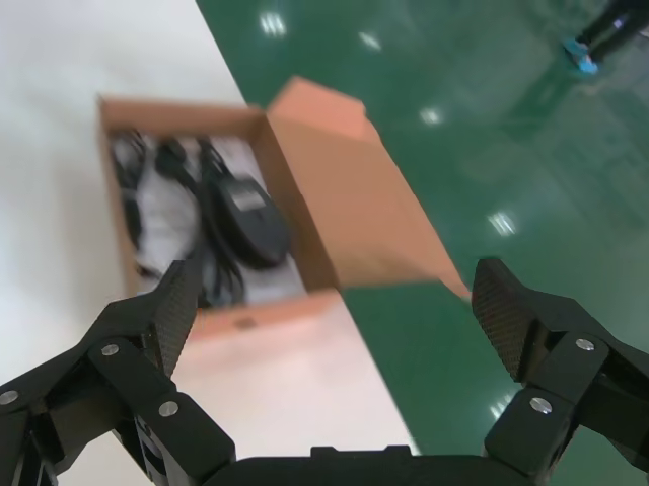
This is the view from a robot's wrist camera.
**Question:** In three-dimensional space, how far apart are the surface at (240, 129) and the black mouse located at (256, 226)? Report lengths in millimeters. A rough figure will do. Digits only.
**Answer:** 141

**Question:** Looking at this photo, would you say the black mouse located at (256, 226) is nearer to the camera than the surface at (280, 185)?
**Answer:** yes

**Question:** How much distance separates the camera from the surface at (168, 45)? Report lengths in millimeters. A rough figure will do. Digits only.
**Answer:** 607

